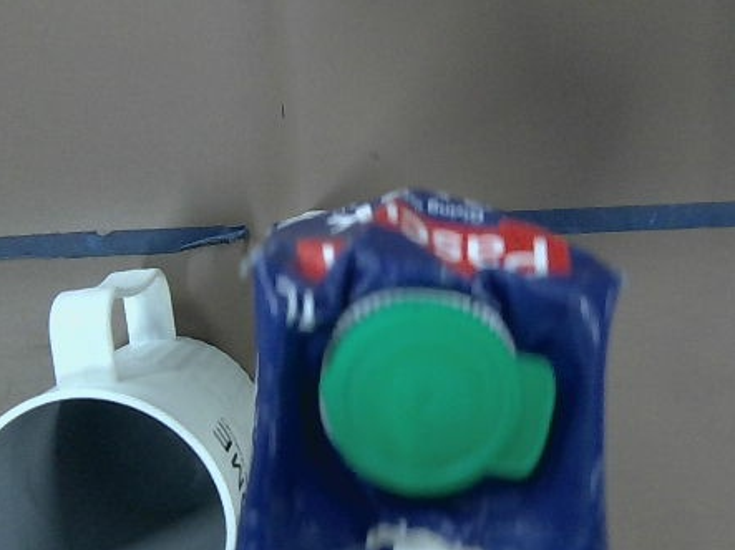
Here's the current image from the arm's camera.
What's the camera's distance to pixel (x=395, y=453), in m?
Pixel (x=395, y=453) sits about 0.136m away.

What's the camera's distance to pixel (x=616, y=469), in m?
Pixel (x=616, y=469) sits about 0.319m away.

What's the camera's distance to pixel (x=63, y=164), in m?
Pixel (x=63, y=164) sits about 0.298m away.

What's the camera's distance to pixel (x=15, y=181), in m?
Pixel (x=15, y=181) sits about 0.299m away.

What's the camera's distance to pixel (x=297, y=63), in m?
Pixel (x=297, y=63) sits about 0.294m away.

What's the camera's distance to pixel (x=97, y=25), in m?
Pixel (x=97, y=25) sits about 0.291m away.

